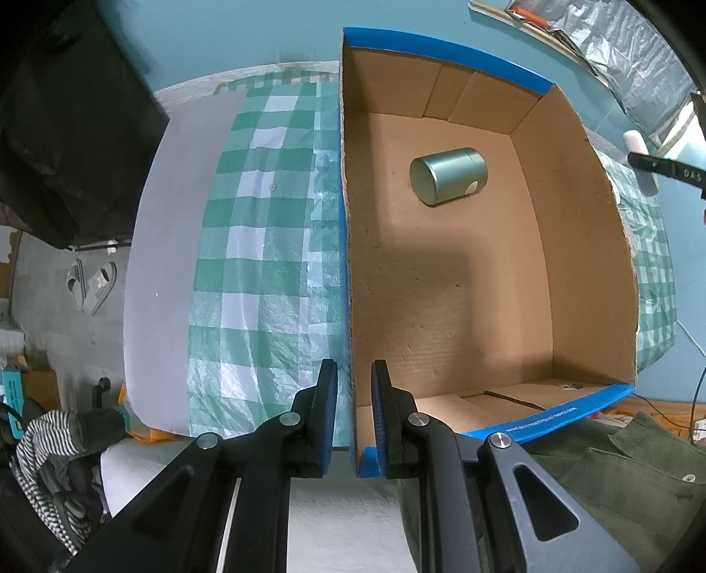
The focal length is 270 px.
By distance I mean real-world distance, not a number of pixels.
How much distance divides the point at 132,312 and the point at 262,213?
0.167 metres

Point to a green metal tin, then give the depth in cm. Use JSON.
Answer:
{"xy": [448, 175], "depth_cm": 19.8}

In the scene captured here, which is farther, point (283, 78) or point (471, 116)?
point (283, 78)

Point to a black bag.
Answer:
(66, 132)

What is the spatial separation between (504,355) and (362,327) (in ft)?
0.454

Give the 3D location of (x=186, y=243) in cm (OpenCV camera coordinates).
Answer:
(-15.5, -4.9, 21.8)

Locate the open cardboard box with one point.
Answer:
[354,273]

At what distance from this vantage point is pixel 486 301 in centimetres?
22.7

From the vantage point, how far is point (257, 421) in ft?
0.653

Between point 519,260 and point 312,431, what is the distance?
0.256 metres

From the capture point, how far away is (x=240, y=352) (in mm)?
207

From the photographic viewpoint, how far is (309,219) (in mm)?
228

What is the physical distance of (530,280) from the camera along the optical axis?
23.4 centimetres

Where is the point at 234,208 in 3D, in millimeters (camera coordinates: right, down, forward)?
(-109, -82, 225)

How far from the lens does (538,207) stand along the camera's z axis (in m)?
0.238

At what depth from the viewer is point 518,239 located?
0.239 m

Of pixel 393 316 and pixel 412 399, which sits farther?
pixel 393 316

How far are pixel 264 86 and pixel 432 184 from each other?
0.251 m

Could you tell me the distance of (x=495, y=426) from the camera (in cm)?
12.3

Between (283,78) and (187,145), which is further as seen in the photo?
(283,78)
